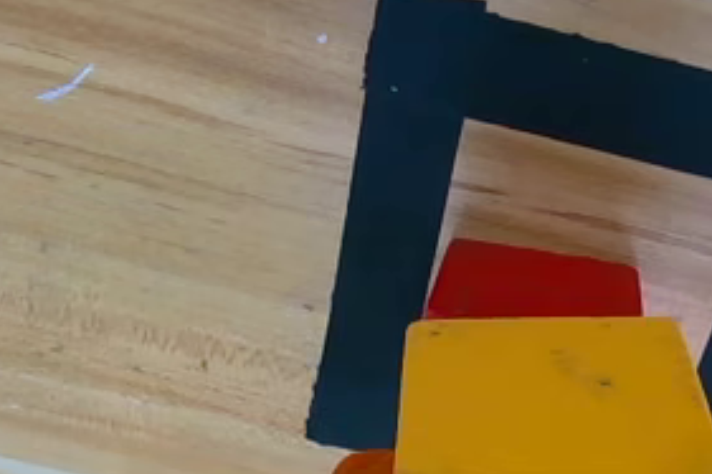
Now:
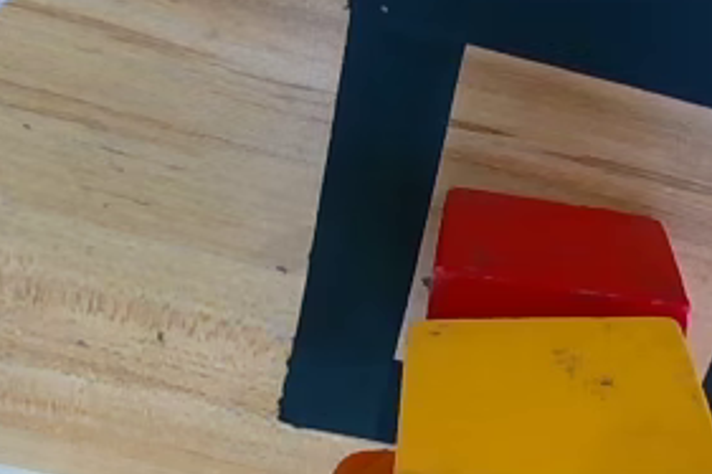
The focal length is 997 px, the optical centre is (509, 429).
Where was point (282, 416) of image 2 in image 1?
[308, 435]
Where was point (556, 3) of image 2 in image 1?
[541, 83]
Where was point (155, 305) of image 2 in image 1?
[200, 337]
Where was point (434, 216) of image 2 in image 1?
[438, 262]
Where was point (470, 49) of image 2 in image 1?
[467, 121]
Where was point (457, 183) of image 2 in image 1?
[458, 235]
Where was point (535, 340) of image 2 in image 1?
moved
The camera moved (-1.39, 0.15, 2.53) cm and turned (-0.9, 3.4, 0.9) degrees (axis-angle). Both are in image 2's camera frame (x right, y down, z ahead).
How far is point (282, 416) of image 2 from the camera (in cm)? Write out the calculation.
Same point in image 1: (308, 435)
Lens distortion: small
Corrected for the turn = (308, 435) rotated by (0.9, -3.4, -0.9) degrees = (246, 423)
Disparity in x = 246 − 282 = -36 px
Pixels from centre = 246 − 509 = -263 px
Depth = (focal length × move right − pixels from centre × move ahead) ÷ disparity = (997 × (-1.39) − (-263) × 2.53) ÷ (-36) = (-1385.83 − (-665.39)) ÷ (-36) = -720.44 ÷ (-36) = 20.0 cm
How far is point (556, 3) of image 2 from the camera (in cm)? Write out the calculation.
Same point in image 1: (541, 83)
Lens distortion: small
Corrected for the turn = (541, 83) rotated by (0.9, -3.4, -0.9) degrees = (476, 65)
Disparity in x = 476 − 556 = -80 px
Pixels from centre = 476 − 509 = -33 px
Depth = (focal length × move right − pixels from centre × move ahead) ÷ disparity = (997 × (-1.39) − (-33) × 2.53) ÷ (-80) = (-1385.83 − (-83.49)) ÷ (-80) = -1302.34 ÷ (-80) = 16.3 cm
